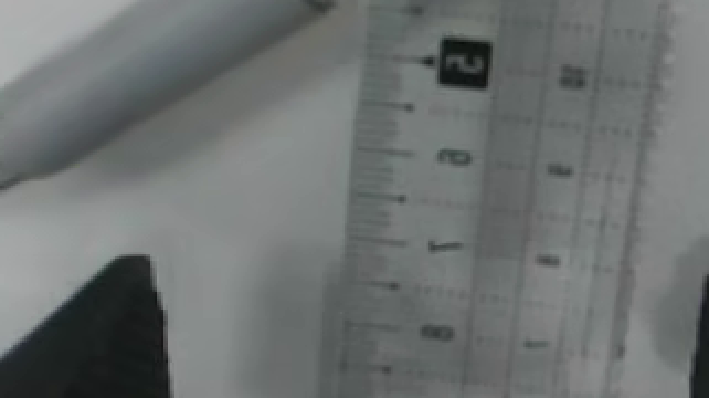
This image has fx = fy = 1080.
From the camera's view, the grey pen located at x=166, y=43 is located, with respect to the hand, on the left.
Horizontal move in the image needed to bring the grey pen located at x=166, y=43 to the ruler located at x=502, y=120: right.
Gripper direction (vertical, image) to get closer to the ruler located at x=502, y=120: up.
